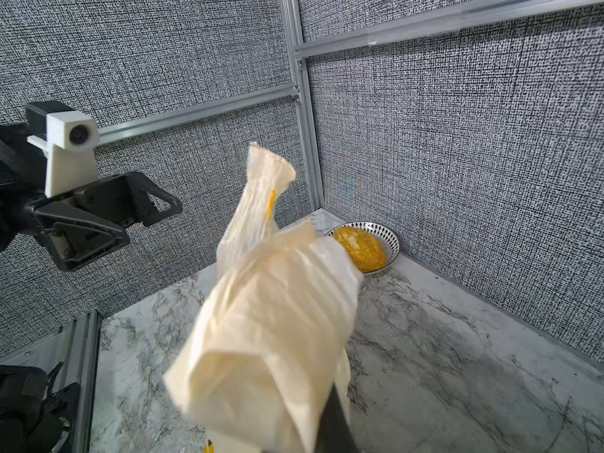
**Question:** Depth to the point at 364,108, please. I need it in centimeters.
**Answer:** 63.7 cm

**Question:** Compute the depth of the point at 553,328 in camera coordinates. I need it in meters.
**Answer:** 0.435 m

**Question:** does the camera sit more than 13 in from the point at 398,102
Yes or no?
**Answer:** yes

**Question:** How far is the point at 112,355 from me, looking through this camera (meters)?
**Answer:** 0.596 m

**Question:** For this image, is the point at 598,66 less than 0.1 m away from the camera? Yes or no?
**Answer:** no

